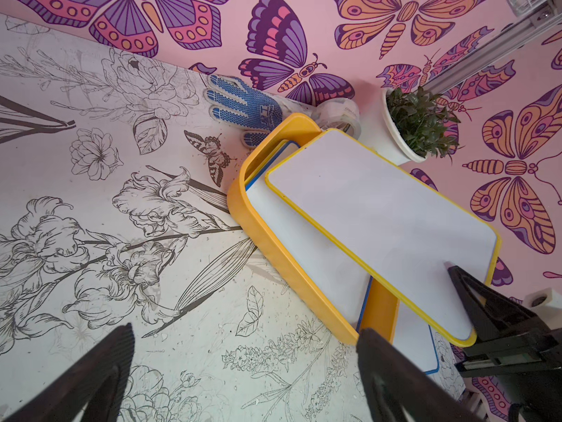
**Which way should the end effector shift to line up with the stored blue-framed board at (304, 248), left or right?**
Right

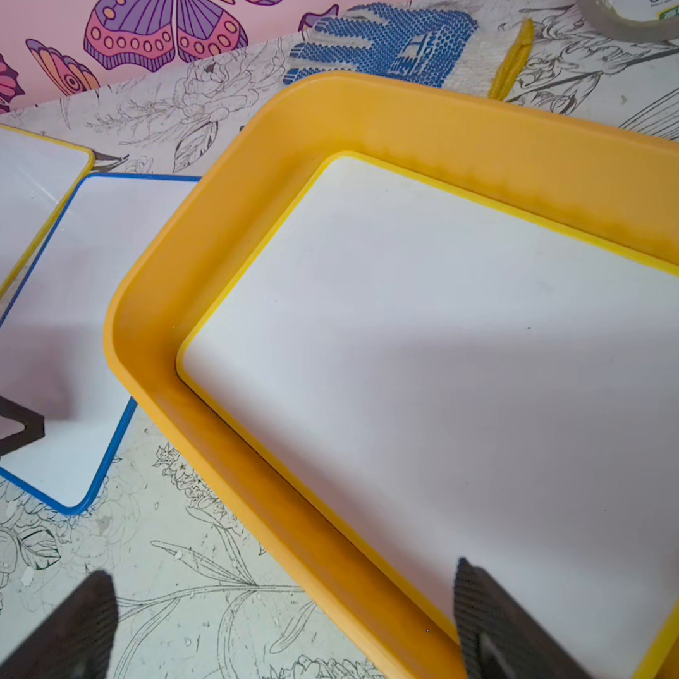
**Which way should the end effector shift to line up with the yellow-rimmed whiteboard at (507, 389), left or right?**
Right

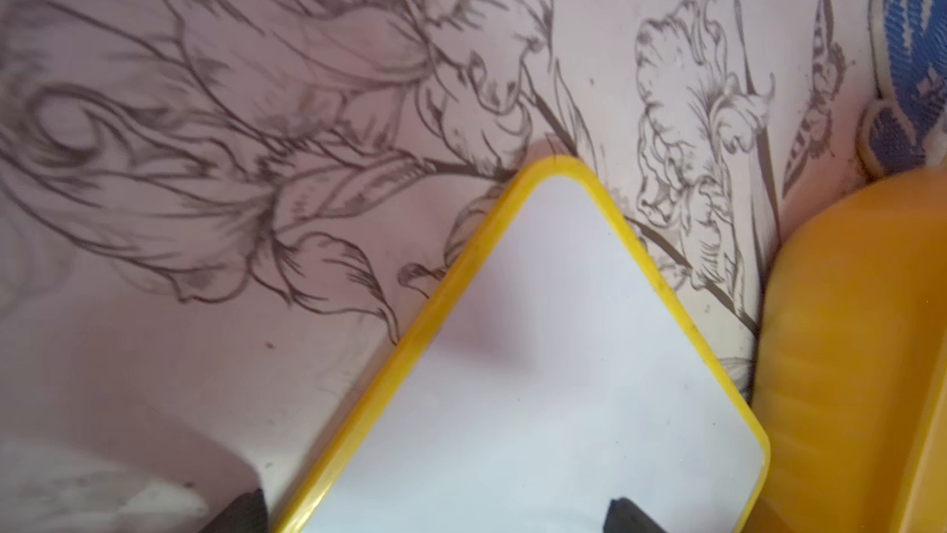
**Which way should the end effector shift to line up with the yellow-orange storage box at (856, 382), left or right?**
Right

